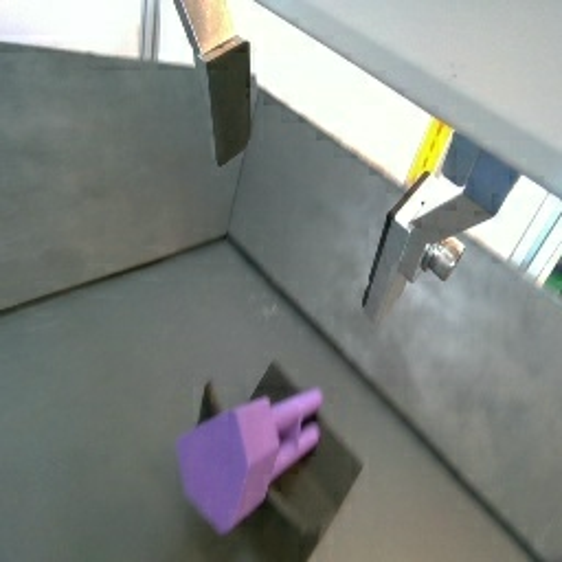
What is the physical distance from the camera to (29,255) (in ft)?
1.20

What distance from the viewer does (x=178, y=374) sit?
371 mm

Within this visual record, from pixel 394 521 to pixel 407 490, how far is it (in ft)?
0.12

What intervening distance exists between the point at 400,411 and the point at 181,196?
37.1 centimetres

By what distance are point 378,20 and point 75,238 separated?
414 mm

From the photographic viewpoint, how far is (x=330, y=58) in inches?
25.02

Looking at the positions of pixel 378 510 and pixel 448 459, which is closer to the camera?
pixel 378 510

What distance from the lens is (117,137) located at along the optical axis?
439 mm

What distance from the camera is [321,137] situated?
0.57 meters

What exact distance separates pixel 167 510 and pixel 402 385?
29.4cm

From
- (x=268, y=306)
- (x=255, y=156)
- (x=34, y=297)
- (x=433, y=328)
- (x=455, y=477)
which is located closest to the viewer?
(x=34, y=297)

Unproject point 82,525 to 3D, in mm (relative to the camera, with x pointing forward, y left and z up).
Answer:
(257, 145, -138)

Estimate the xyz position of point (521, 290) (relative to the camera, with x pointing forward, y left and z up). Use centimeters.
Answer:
(42.8, -31.1, -0.7)

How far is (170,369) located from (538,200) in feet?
1.71

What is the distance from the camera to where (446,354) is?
42.8cm

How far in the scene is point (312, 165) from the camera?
1.818 ft

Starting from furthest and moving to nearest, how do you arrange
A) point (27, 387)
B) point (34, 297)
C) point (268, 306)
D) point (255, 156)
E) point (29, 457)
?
1. point (255, 156)
2. point (268, 306)
3. point (34, 297)
4. point (27, 387)
5. point (29, 457)

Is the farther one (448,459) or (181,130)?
(181,130)

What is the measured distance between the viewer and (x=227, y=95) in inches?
5.76

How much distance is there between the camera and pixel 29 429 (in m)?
0.29

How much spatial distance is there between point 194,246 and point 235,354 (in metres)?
0.17

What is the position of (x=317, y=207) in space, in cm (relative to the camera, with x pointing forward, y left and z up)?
(53.1, -6.6, 8.8)

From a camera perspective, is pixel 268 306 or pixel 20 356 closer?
pixel 20 356
